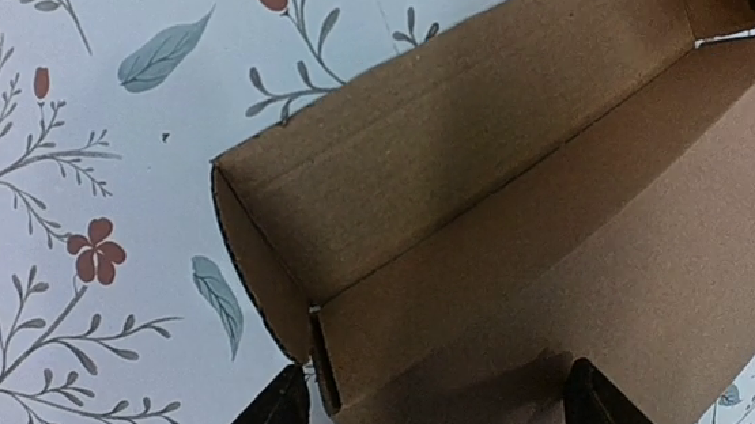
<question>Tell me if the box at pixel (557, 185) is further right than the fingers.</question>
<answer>yes</answer>
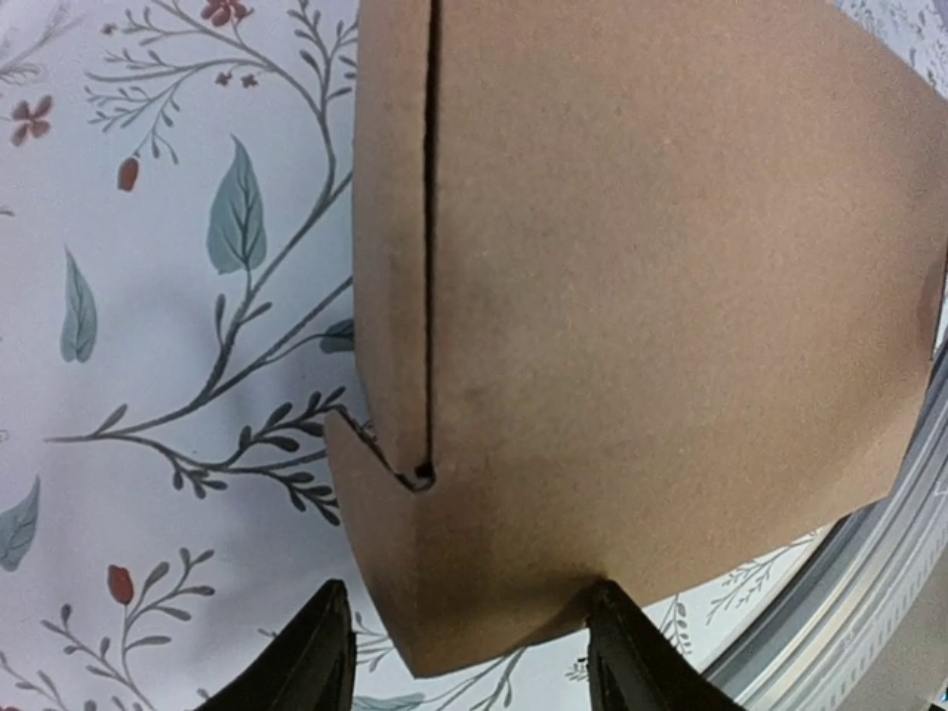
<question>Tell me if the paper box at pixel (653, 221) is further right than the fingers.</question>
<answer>yes</answer>
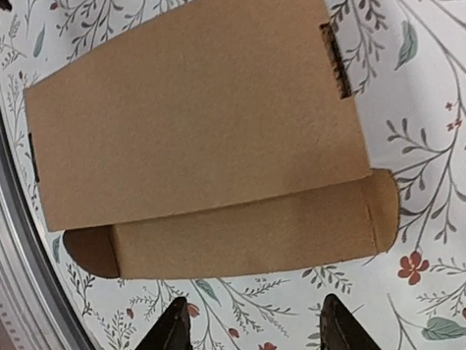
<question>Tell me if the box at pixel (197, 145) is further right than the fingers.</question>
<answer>no</answer>
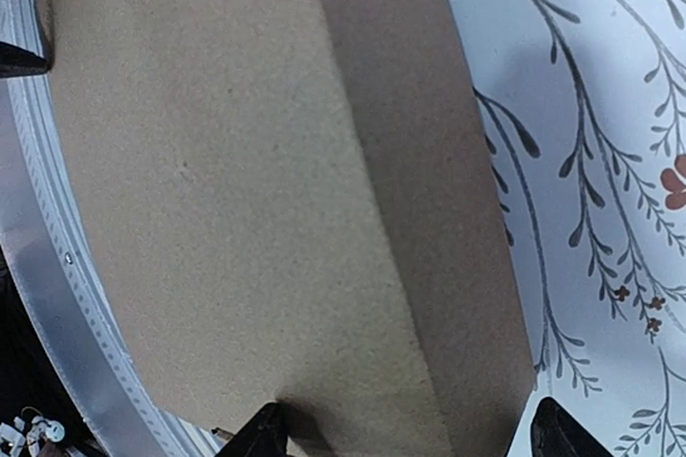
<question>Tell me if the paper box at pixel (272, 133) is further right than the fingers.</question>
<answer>no</answer>
